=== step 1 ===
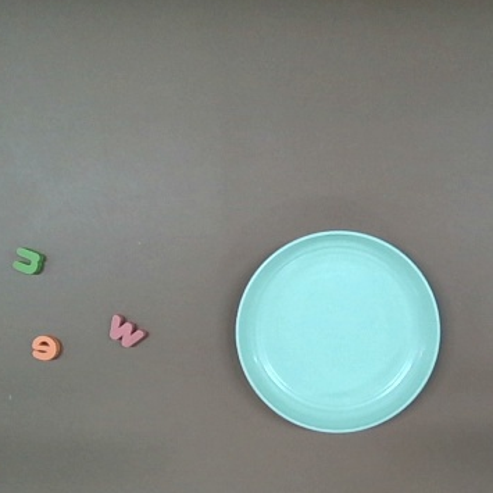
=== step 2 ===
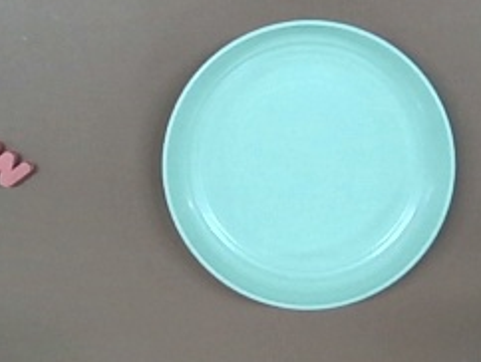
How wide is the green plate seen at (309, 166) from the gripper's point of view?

approximately 20.0cm

